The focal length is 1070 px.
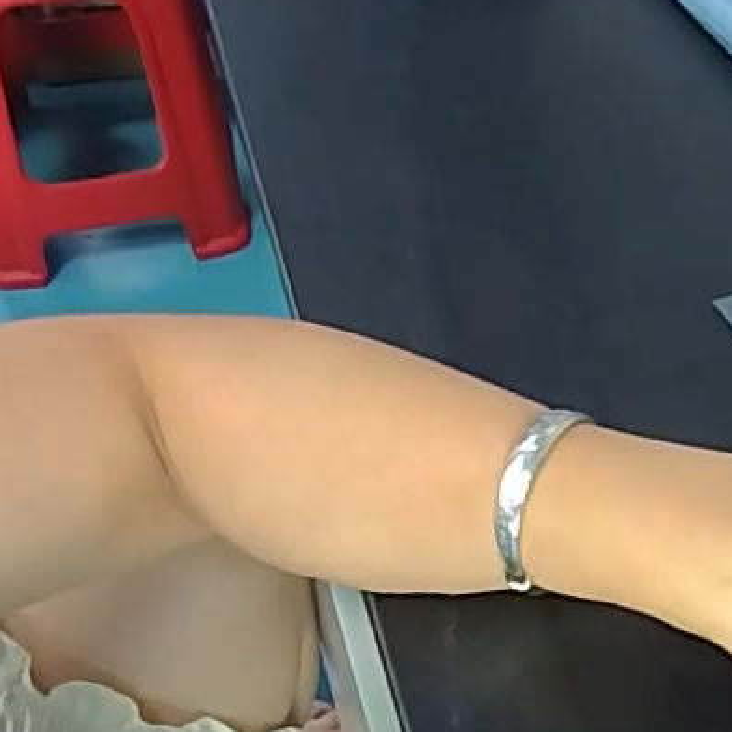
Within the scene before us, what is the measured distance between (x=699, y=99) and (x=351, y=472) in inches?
12.91

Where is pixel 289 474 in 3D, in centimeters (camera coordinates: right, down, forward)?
(-2.4, 3.5, 34.4)

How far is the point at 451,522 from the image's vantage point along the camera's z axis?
33.7cm

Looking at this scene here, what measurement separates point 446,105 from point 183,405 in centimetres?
28.3

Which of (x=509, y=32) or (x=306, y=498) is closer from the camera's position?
(x=306, y=498)

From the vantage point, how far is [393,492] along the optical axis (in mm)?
339

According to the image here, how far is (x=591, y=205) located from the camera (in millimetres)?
561

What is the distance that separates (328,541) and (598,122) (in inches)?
12.53

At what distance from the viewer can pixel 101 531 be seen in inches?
13.92

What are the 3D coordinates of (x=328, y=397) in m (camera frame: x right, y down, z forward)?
(-0.012, 0.011, 0.349)

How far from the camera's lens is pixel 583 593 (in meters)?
0.32

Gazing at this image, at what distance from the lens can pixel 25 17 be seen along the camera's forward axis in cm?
154.9

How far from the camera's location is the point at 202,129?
52.35 inches

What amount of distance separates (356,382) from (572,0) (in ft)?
1.04

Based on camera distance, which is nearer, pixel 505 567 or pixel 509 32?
pixel 505 567

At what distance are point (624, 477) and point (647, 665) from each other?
0.09 m

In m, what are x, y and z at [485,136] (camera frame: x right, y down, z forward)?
(0.063, -0.120, 0.576)

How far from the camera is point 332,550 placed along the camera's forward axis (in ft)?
1.14

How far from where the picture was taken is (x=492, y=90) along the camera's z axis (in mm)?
576

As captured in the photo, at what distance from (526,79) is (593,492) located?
32.5cm
